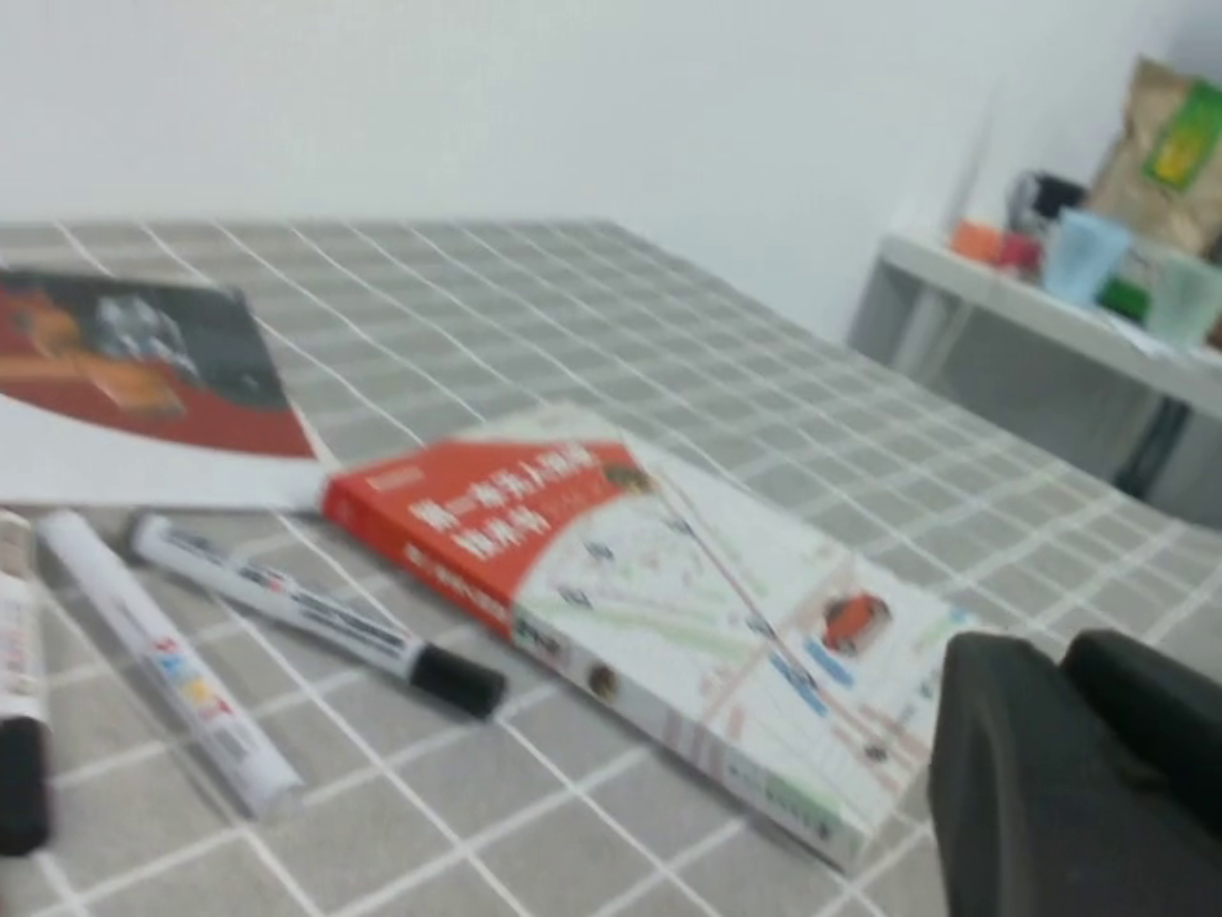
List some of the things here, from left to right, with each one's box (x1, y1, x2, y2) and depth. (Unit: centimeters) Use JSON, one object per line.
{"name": "red and white book", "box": [0, 269, 328, 510], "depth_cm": 50.3}
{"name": "marker pen", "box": [36, 510, 304, 820], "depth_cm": 32.3}
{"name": "marker pen", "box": [128, 514, 506, 718], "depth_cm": 38.5}
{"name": "red and white book", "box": [323, 403, 972, 865], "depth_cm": 43.8}
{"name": "orange object", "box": [823, 594, 892, 655], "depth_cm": 48.1}
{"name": "white side table", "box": [880, 231, 1222, 455], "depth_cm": 133.4}
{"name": "orange object", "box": [949, 220, 1004, 264], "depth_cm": 137.6}
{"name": "light blue cup", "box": [1041, 210, 1134, 308], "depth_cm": 127.2}
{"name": "brown paper bag", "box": [1086, 59, 1222, 256], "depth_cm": 129.6}
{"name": "light blue cup", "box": [1146, 252, 1222, 348], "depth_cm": 120.8}

